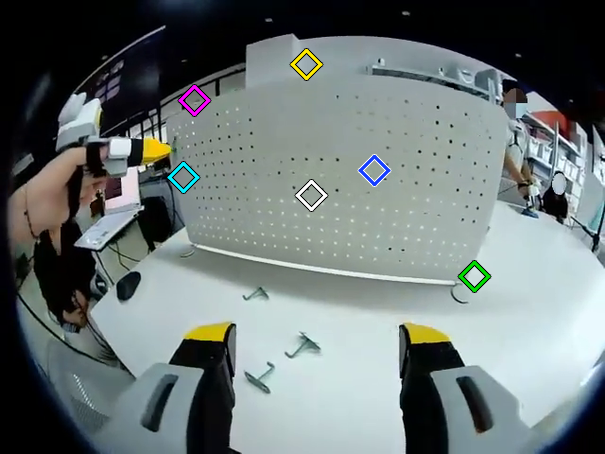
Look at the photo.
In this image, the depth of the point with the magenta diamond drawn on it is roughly 3036 mm.
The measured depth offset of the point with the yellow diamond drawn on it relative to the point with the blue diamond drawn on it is 1777 mm.
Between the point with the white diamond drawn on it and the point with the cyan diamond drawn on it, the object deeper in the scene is the point with the cyan diamond drawn on it.
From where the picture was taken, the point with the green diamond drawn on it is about 357 mm away.
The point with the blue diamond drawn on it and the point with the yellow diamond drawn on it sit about 2890 mm from each other.
